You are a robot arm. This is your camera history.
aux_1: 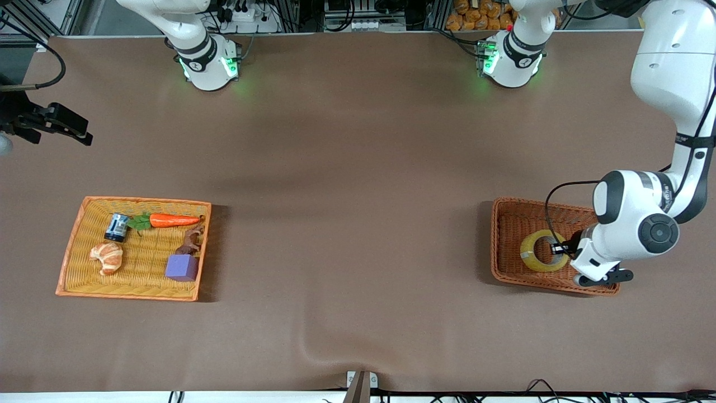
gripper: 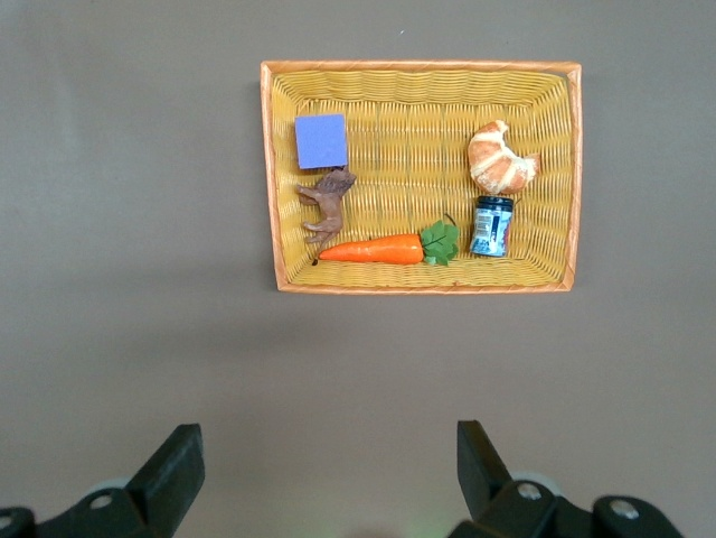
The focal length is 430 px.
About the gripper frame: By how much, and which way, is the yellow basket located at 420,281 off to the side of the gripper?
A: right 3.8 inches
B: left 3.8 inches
A
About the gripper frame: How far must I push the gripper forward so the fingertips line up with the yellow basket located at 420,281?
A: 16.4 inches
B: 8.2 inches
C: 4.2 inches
A
